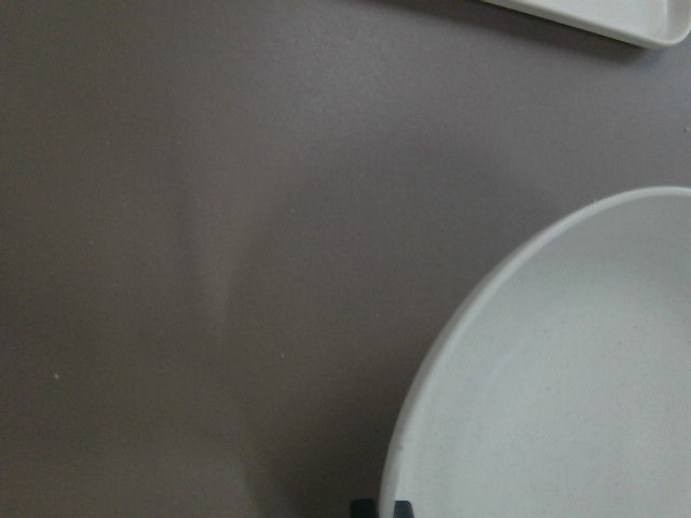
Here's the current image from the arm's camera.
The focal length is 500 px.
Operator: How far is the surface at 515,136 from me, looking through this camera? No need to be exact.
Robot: 25 centimeters
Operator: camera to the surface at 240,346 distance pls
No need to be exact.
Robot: 19 centimeters
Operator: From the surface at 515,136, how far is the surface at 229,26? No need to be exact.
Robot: 14 centimeters
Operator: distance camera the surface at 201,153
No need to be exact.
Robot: 19 centimeters
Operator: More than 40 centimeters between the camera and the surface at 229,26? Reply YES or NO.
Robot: NO
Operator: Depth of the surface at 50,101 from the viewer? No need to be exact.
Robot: 18 centimeters
